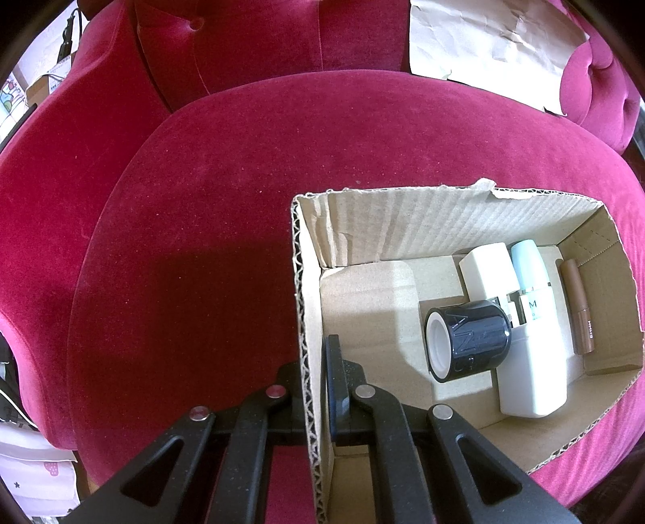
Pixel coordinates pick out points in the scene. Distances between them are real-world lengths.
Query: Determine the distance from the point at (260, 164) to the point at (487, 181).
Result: Approximately 16.9 cm.
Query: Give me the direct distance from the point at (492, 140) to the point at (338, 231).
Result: It's about 21.6 cm.
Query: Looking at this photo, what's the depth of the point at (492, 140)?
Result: 17.8 cm, roughly.
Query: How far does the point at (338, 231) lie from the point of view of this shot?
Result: It's roughly 10.8 cm from the lens.
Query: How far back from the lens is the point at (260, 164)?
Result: That's 18.7 cm.
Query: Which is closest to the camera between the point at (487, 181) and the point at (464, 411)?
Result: That would be the point at (487, 181).
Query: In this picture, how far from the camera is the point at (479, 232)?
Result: It's about 11.2 cm away.
